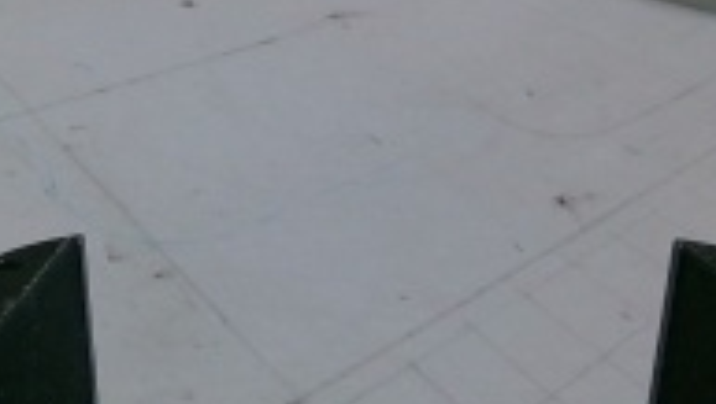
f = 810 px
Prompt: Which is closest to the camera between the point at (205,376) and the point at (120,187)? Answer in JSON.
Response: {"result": "point at (205,376)"}

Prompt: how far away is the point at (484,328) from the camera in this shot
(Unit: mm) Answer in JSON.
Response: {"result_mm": 191}

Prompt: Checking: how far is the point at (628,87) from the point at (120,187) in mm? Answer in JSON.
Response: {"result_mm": 183}

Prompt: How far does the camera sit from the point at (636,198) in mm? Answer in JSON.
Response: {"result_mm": 242}

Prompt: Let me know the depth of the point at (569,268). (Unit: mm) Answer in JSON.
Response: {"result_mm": 213}

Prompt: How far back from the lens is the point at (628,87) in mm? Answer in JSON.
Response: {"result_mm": 296}

